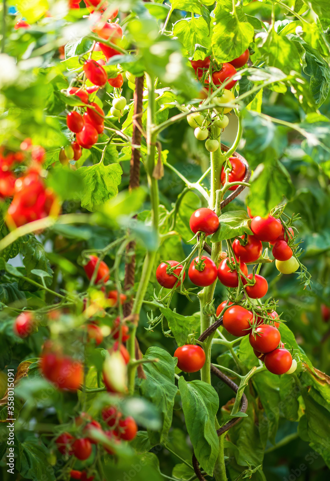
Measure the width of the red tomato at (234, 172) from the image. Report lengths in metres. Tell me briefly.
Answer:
About 0.041 meters.
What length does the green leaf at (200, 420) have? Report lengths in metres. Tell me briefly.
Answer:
Estimated 0.110 meters.
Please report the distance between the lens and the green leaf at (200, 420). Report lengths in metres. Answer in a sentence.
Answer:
I'd say 0.753 meters.
